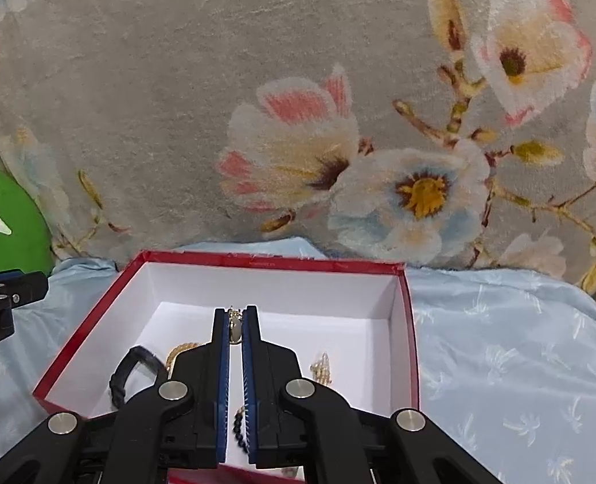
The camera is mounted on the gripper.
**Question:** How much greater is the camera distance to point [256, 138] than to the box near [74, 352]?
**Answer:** 10.4 cm.

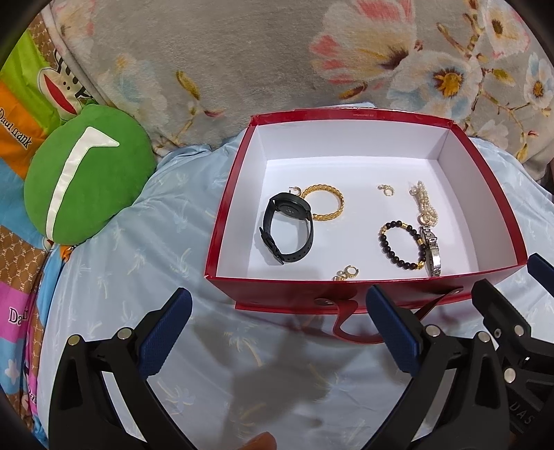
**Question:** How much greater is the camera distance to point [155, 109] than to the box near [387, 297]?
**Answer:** 24.8 cm.

